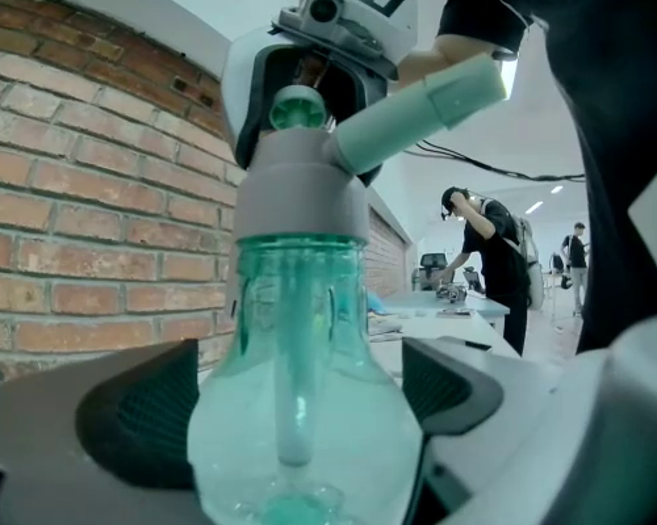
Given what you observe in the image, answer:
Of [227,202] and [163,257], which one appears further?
[227,202]

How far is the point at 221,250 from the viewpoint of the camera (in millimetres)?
399

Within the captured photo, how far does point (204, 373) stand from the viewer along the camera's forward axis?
0.332 meters

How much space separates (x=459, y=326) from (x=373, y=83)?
0.798 metres

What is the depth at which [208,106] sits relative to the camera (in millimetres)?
342

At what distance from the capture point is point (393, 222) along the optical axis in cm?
179.3

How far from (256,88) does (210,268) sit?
38.1 cm

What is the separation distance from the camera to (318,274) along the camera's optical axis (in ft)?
0.290

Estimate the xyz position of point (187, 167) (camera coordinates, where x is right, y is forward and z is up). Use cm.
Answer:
(-29.0, 32.0, 19.5)

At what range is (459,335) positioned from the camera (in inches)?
22.17

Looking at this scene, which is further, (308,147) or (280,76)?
(280,76)

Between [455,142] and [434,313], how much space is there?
2.573m

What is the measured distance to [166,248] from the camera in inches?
11.48

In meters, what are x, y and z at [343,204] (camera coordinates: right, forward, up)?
(0.007, 0.091, 0.027)

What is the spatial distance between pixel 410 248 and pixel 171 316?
3116mm

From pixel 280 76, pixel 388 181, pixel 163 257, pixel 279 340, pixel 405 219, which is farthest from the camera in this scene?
pixel 405 219

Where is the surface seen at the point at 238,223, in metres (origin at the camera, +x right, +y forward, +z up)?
(-0.037, 0.076, 0.016)

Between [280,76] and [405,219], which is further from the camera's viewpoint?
[405,219]

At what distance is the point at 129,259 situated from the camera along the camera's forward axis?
0.233 meters

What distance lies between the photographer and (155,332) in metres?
0.267

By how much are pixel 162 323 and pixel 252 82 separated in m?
0.389

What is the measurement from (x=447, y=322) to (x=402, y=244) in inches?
83.54

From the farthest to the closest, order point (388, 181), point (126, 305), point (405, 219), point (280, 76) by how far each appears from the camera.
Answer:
point (405, 219)
point (388, 181)
point (126, 305)
point (280, 76)
